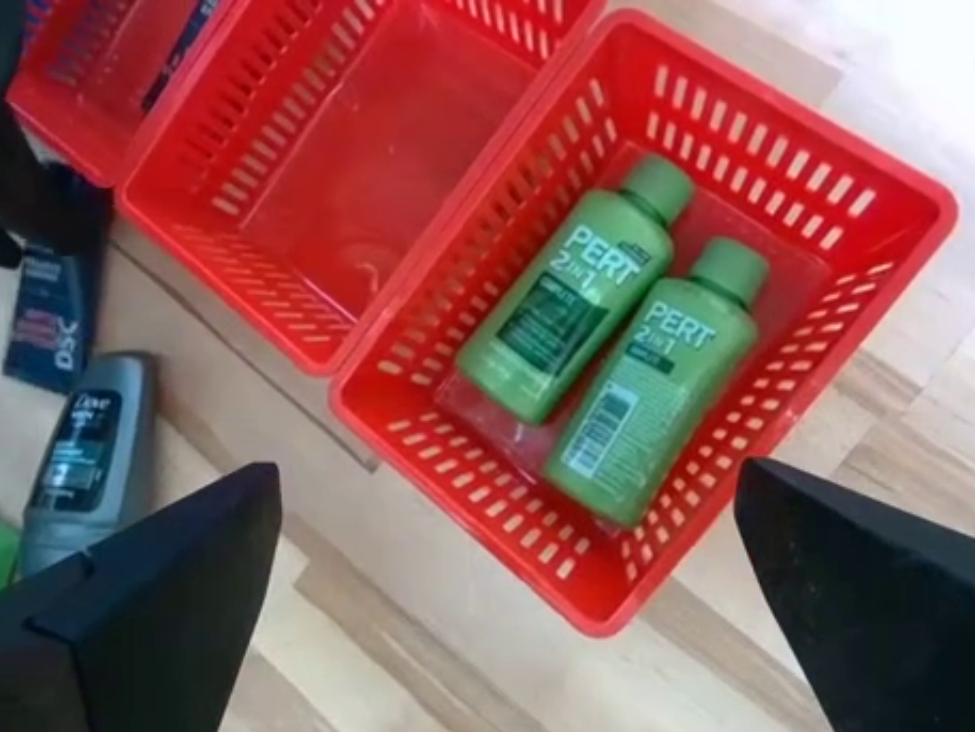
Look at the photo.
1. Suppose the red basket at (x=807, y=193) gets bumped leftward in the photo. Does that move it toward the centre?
yes
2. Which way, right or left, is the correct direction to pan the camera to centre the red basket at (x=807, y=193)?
right
